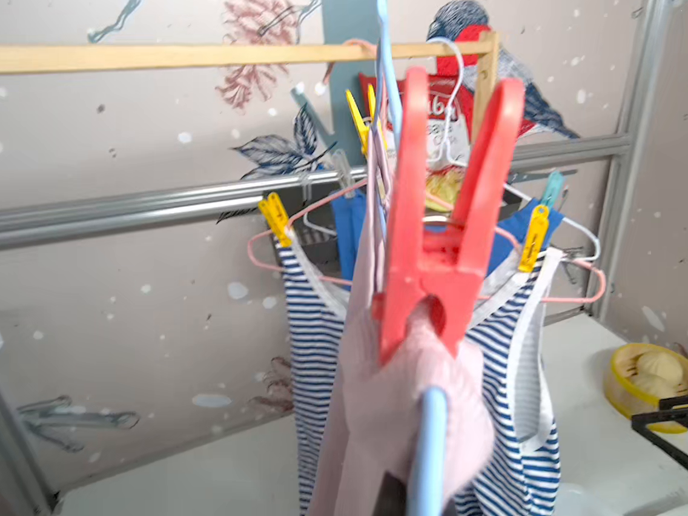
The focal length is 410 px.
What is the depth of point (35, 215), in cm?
51.0
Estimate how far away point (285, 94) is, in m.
0.63
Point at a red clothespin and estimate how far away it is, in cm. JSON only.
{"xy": [416, 280], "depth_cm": 9.4}
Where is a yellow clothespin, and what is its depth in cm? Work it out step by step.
Pixel: (537, 229)
Endpoints: (526, 272), (544, 205)
Size in pixels = sqrt((544 - 526)^2 + (272 - 205)^2) = 69 px
Actual size: about 6.0 cm
Depth = focal length * actual size / size in pixels = 410 * 6.0 / 69 = 35.7 cm
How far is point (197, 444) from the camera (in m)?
0.73
